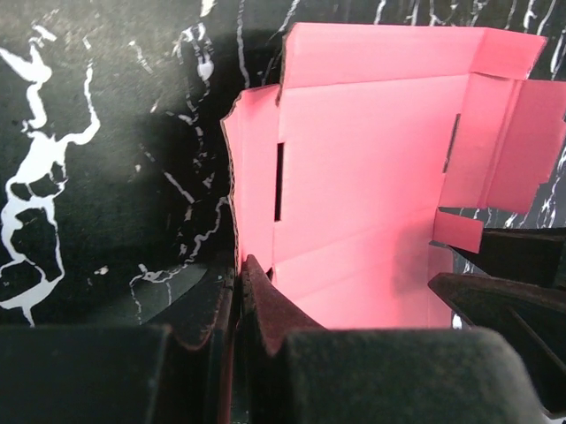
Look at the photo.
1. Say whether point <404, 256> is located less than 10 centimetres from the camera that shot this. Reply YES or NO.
NO
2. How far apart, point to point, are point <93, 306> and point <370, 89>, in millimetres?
145 millimetres
